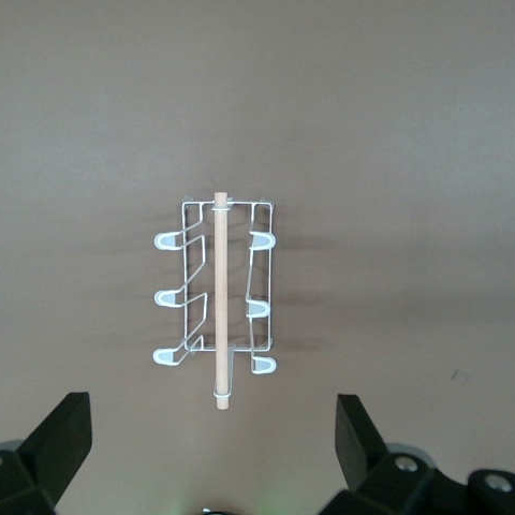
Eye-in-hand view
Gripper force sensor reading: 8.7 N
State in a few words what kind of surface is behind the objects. A plain greyish-beige surface
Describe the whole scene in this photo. A white wire rack with six rounded, flat-tipped prongs lies on or stands against a plain greyish-beige surface, with a light wooden rod running along its middle. Two dark gripper fingers reach in from the bottom corners, and a small part of another dark object shows at the bottom edge.
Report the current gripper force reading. 8.7 N
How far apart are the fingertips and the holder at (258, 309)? approximately 31.7 centimetres
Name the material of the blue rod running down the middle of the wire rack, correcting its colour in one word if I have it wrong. Beige
